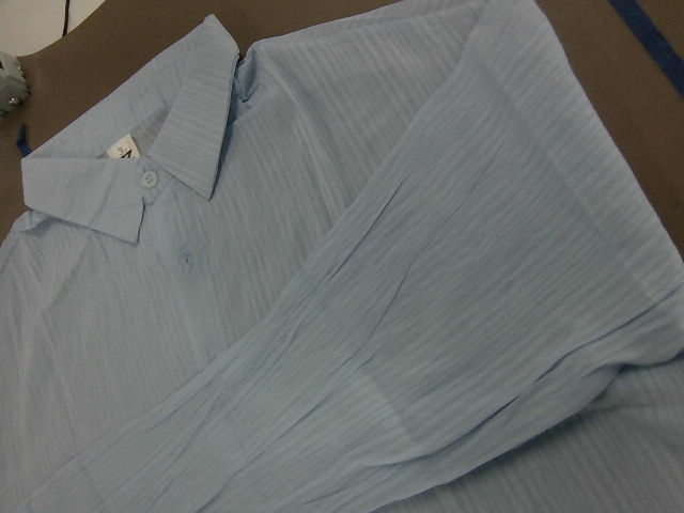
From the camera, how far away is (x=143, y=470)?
326mm

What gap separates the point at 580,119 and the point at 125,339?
1.038 ft

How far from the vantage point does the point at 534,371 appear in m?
0.239

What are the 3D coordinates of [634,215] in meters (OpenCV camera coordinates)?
(0.136, -0.019, 0.231)

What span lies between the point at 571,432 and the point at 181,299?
0.246 m

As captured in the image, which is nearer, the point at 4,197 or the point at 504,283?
the point at 504,283

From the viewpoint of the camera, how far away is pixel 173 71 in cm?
35.9

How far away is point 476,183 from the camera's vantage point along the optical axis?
26.7 centimetres

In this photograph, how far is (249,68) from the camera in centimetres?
32.8

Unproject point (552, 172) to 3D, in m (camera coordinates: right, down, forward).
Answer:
(0.106, -0.042, 0.250)

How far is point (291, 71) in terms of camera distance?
0.320 meters

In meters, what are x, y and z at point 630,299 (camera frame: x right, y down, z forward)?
(0.130, 0.020, 0.224)

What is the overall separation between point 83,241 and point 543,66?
13.09 inches

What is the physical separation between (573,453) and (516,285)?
8.4 cm

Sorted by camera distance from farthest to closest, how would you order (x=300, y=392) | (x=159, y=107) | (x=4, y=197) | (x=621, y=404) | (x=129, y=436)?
1. (x=4, y=197)
2. (x=159, y=107)
3. (x=129, y=436)
4. (x=300, y=392)
5. (x=621, y=404)

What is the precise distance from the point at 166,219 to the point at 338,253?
132 mm

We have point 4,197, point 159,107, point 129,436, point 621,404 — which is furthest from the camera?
point 4,197

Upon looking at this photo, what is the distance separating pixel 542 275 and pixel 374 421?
0.118m

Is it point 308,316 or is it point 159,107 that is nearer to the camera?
point 308,316

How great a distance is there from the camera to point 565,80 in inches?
9.78

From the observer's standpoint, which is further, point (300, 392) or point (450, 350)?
point (300, 392)

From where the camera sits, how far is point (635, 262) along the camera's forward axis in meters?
0.227

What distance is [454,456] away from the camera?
9.85 inches
